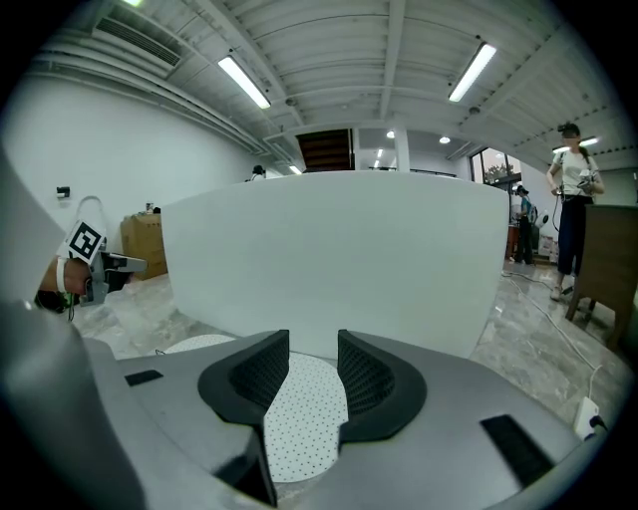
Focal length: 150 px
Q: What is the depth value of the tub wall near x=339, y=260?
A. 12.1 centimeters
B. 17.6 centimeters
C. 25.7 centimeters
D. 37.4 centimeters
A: D.
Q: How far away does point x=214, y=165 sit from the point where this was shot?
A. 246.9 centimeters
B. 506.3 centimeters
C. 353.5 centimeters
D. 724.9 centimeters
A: A.
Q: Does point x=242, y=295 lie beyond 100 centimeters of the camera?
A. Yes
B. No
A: B.
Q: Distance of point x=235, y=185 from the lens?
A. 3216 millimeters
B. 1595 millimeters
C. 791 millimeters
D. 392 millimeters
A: D.
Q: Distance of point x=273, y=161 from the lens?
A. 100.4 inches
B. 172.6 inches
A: B.
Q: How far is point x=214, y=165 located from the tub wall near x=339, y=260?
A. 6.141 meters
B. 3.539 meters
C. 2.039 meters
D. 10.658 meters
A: B.
